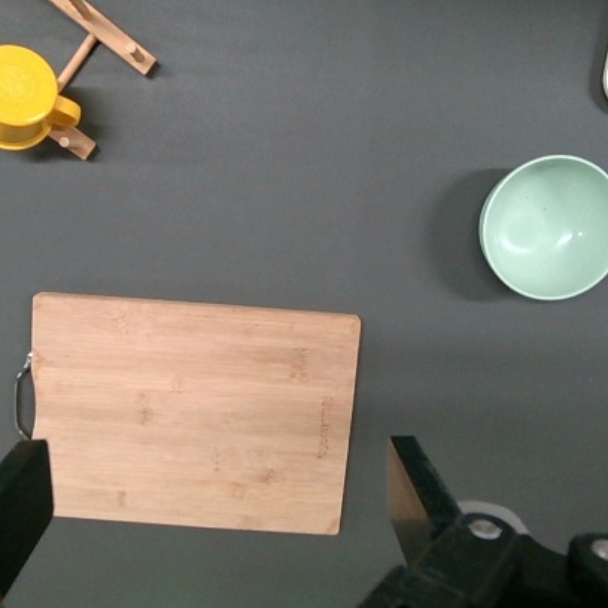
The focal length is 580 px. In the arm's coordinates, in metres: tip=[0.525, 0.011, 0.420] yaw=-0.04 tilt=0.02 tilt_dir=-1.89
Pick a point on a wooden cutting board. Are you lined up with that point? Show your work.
Wooden cutting board: pixel (185, 413)
Where the gripper would land: (250, 273)
Error right in the image: about -0.069 m
Error up in the image: about -0.143 m
Image right, in the arm's axes = (cos(yaw), sin(yaw)) = (cos(-0.04), sin(-0.04)) = (0.999, -0.040)
Image up, in the arm's axes = (-sin(yaw), cos(yaw)) = (0.040, 0.999)
Move = error right * image right + error up * image up = -0.069 * (0.999, -0.040) + (-0.143) * (0.040, 0.999) = (-0.075, -0.140) m
Target = tip + move = (0.525, 0.011) + (-0.075, -0.140) = (0.450, -0.129) m
Distance to move = sqrt((-0.075)^2 + (-0.140)^2) = 0.159 m
Lined up (within 0.02 m)? 0.159 >= 0.02, so no
